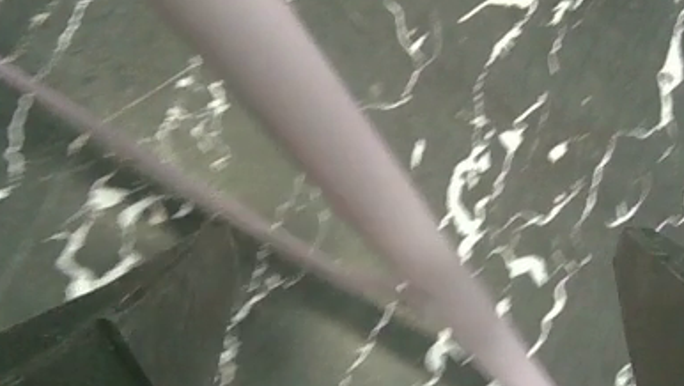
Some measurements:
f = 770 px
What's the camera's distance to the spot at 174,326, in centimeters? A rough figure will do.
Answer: 12 centimeters.
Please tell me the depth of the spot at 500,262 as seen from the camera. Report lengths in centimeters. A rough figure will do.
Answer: 29 centimeters.
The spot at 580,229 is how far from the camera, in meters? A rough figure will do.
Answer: 0.30 meters.
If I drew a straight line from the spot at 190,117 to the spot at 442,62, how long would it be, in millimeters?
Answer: 95 millimeters.
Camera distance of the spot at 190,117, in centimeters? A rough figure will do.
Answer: 27 centimeters.
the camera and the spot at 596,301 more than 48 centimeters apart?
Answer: No.
